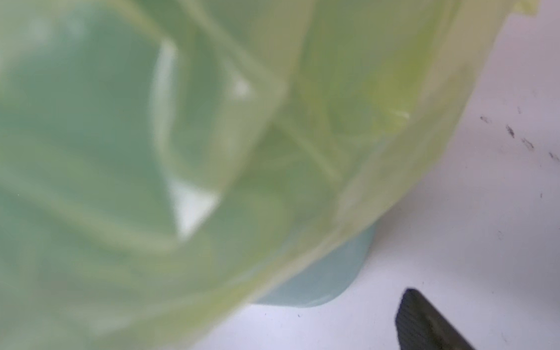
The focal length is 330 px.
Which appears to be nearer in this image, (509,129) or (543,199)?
(543,199)

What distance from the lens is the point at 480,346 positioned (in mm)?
230

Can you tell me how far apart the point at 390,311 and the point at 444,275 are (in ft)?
0.145

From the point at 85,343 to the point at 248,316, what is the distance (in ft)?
0.670

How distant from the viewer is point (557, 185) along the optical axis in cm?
24.5

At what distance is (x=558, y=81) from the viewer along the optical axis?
0.267 metres

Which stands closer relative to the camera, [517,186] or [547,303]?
[547,303]

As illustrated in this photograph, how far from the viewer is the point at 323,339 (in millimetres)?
254

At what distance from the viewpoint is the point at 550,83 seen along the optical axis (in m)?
0.268

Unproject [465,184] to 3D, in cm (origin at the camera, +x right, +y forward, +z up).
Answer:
(13.8, 26.1, -0.4)

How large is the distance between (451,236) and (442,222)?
10 mm

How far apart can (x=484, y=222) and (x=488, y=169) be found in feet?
0.126

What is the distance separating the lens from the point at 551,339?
222mm

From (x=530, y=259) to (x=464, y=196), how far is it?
5.1 cm

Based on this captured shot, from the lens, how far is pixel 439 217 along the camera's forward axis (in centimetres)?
25.8

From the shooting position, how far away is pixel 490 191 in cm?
25.5

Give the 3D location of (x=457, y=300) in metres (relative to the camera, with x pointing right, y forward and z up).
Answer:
(0.116, 0.241, -0.075)

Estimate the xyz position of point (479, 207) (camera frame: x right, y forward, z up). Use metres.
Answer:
(0.143, 0.254, -0.019)

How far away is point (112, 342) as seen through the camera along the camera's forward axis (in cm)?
8.9

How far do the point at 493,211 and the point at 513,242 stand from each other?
0.021m
